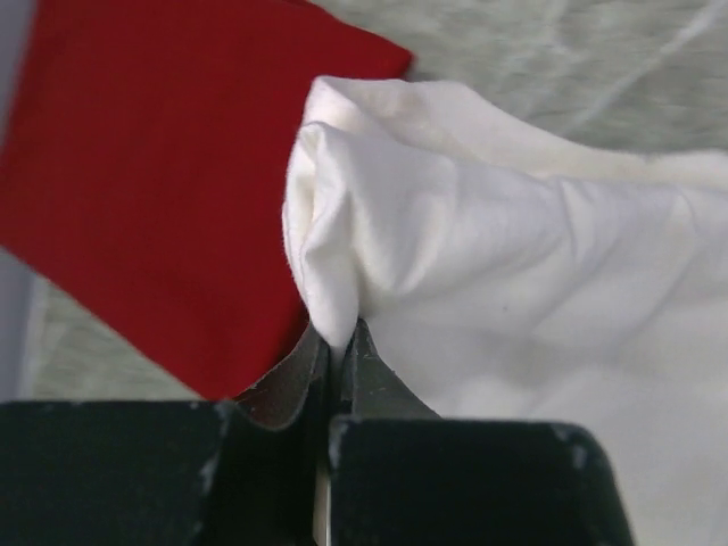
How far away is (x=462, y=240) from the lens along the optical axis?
15.2cm

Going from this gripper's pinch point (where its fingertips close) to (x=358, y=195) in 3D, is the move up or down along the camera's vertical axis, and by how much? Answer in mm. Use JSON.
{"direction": "up", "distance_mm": 41}

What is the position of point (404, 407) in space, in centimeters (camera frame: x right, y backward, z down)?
(0.7, -7.9, 2.3)

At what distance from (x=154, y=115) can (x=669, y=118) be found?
10.95 inches

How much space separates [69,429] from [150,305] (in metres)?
0.251

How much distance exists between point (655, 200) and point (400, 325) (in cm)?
11.8

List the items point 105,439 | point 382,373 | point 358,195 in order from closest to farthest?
point 105,439, point 382,373, point 358,195

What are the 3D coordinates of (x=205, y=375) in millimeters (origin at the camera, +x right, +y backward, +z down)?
(-89, -250, 56)

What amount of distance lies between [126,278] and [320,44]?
0.571 ft

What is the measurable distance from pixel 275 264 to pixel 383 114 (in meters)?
0.106

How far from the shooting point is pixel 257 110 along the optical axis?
0.781ft

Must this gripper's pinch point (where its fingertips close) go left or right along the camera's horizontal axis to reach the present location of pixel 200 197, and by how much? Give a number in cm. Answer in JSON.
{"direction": "left", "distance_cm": 8.6}

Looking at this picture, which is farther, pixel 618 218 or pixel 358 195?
pixel 618 218

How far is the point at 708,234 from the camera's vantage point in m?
0.180

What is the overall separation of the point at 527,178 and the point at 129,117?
0.764 ft

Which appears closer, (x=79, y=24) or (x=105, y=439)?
(x=105, y=439)

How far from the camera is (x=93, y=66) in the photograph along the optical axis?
10.76 inches

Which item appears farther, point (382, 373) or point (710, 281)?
point (710, 281)

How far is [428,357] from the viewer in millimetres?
163

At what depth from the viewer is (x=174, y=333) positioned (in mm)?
256

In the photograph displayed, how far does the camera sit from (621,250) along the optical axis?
0.177m

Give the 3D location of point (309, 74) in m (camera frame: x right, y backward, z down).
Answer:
(-0.027, -0.227, -0.103)

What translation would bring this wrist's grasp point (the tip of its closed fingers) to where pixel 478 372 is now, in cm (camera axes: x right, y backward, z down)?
(5.2, -2.8, 2.1)

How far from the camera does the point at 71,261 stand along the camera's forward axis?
0.279 metres

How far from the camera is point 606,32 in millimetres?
224

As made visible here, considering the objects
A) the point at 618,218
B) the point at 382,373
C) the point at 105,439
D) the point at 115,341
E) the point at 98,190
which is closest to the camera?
the point at 105,439

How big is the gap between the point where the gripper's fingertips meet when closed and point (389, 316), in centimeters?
1.6
